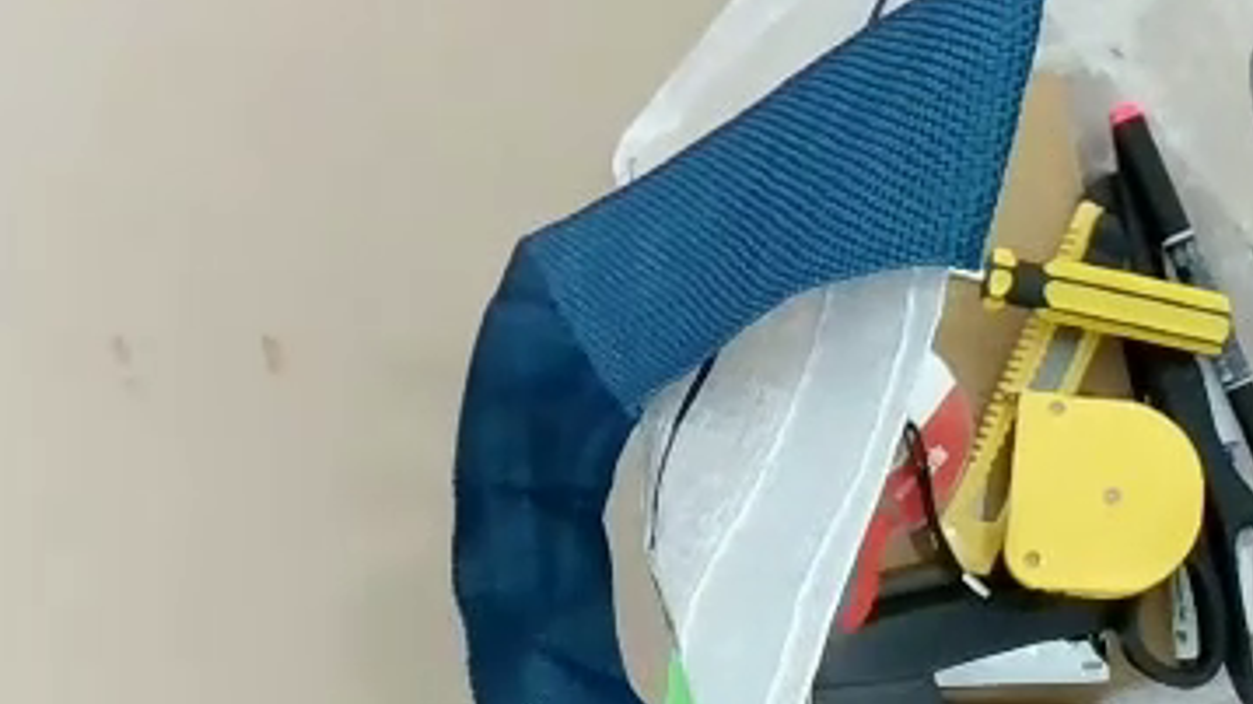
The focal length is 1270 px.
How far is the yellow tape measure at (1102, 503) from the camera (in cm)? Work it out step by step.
Real span ≈ 5.5 cm
Edges: (1093, 595), (1114, 400)
Span in the image = √((1114 - 1093)² + (595 - 400)²) = 196 px
Depth = focal length × real span / span in the image = 1270 × 5.5 / 196 = 35.6 cm
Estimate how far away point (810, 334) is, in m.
0.130
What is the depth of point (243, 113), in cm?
41.9
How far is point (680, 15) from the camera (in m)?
0.423
